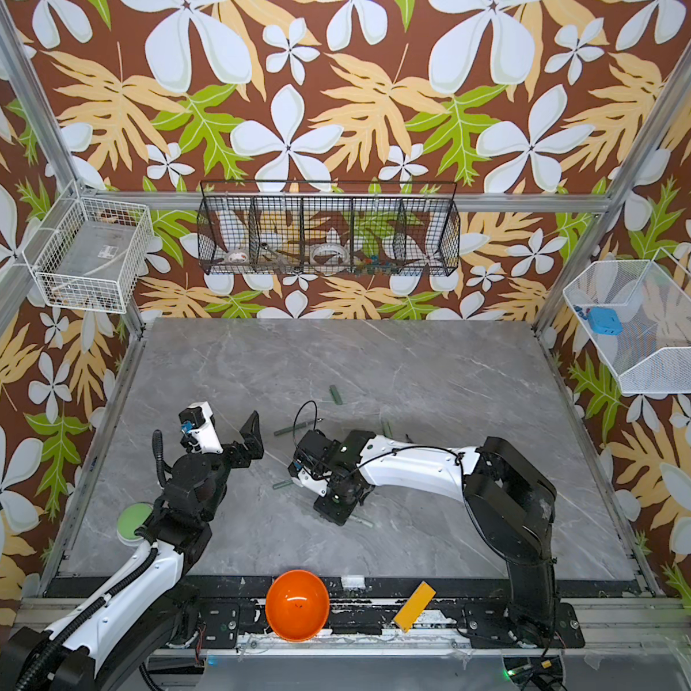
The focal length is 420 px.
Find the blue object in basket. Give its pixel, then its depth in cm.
(603, 319), 87.2 cm
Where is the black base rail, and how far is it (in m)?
(230, 612), 0.765 m
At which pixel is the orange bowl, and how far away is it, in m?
(297, 603), 0.772 m
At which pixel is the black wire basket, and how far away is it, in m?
(254, 228), 0.985 m
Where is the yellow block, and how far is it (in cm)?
(421, 600), 77.4 cm
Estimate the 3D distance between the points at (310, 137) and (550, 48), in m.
0.450
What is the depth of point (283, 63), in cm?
75.6
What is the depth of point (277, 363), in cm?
114.5
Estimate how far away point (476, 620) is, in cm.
75.8
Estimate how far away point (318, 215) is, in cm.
96.5
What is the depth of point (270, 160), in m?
0.894
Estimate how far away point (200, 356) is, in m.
1.165
